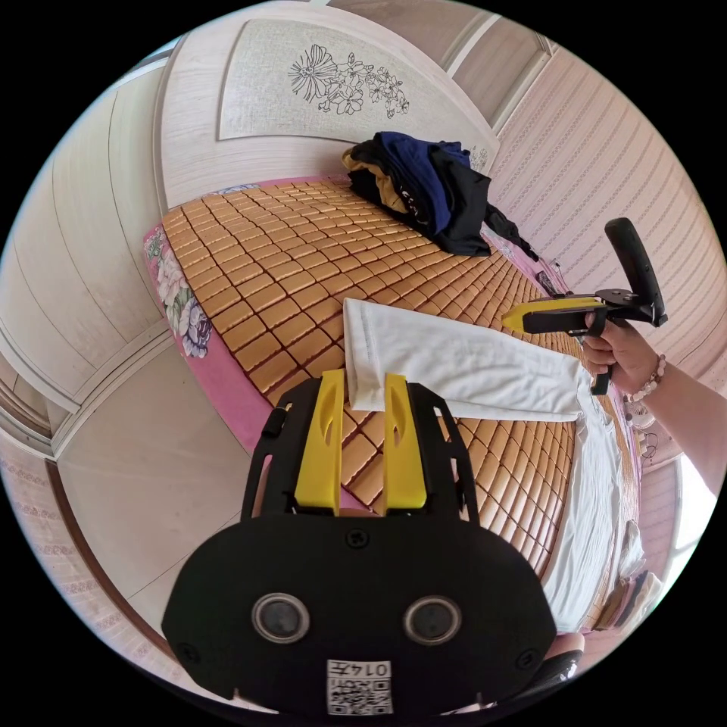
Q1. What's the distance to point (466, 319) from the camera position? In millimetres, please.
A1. 316mm

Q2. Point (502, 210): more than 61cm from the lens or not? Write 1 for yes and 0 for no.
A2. 1

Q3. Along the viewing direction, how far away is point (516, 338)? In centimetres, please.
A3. 36.0cm

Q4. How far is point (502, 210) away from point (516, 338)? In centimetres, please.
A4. 145.5cm

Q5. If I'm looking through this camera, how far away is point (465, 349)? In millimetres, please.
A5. 271mm

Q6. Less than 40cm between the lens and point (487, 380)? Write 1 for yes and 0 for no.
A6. 1

